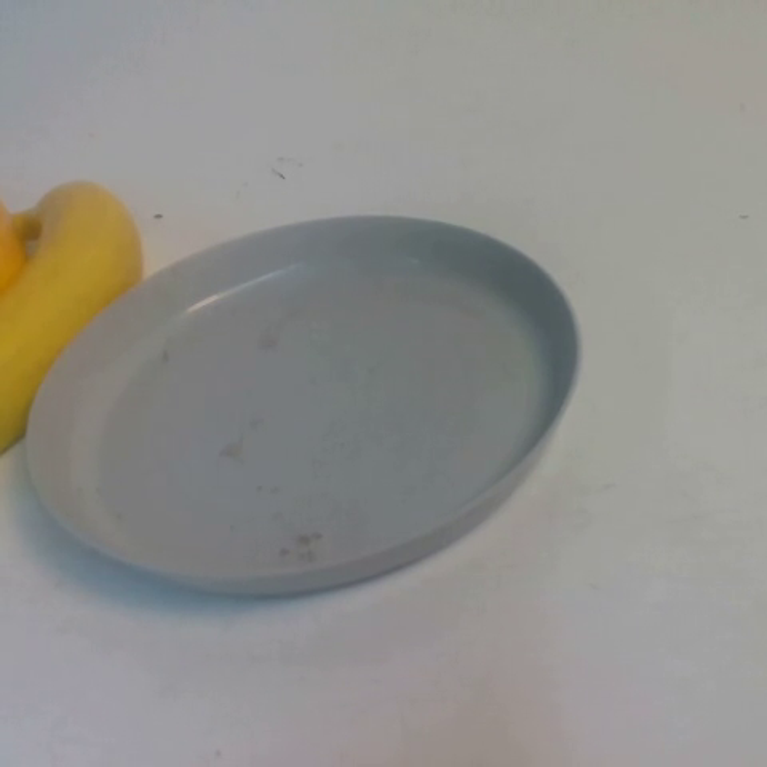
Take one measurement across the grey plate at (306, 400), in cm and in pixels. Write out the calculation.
Real size ≈ 18.6 cm
Opposite edges: (31, 481), (578, 335)
Size in pixels = √((578 - 31)² + (481 - 335)²) = 566 px
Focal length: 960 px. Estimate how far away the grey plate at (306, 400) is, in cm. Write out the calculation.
Distance = focal length · real size / size in pixels = 960 · 18.6 / 566 = 31.5 cm
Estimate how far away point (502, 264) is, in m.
0.38
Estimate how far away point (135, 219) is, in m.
0.44
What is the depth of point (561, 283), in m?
0.38
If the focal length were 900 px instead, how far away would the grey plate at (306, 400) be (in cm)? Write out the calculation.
Distance = focal length · real size / size in pixels = 900 · 18.6 / 566 = 29.6 cm
